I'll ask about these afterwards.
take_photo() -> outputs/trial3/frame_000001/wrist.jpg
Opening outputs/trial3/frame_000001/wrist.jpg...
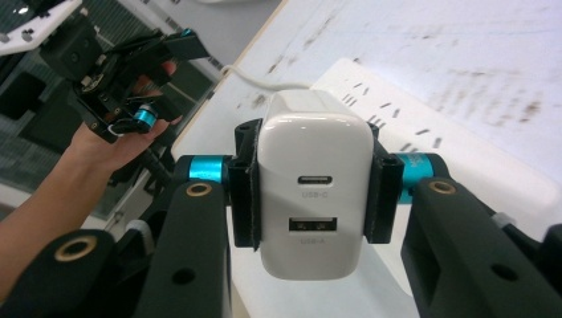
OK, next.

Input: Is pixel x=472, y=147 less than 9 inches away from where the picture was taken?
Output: Yes
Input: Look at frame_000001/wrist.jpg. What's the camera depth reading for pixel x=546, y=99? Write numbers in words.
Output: Seven inches
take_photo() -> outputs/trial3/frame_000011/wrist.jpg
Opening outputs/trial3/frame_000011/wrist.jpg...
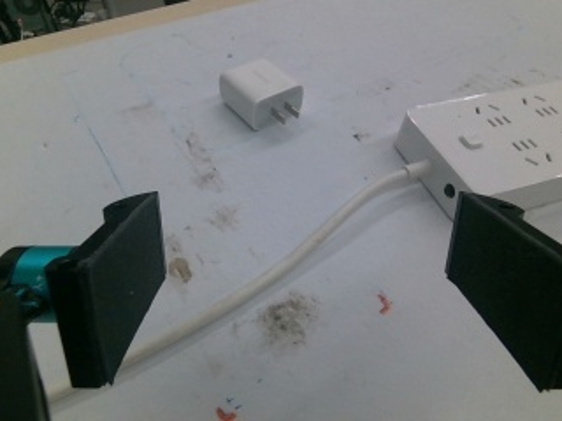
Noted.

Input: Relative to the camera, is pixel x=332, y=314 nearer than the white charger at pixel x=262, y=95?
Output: Yes
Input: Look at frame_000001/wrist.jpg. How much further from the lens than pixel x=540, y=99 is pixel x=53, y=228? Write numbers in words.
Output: Six inches
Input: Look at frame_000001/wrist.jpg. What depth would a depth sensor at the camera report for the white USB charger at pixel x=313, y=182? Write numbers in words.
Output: Three inches
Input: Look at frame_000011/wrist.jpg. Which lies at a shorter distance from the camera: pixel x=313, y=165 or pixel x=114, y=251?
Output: Pixel x=114, y=251
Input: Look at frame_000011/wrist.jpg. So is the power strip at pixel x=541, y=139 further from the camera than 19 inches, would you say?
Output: No
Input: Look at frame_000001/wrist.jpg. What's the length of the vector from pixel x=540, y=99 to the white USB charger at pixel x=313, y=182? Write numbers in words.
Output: Seven inches
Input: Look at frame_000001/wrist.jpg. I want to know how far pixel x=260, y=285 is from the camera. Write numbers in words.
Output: Ten inches
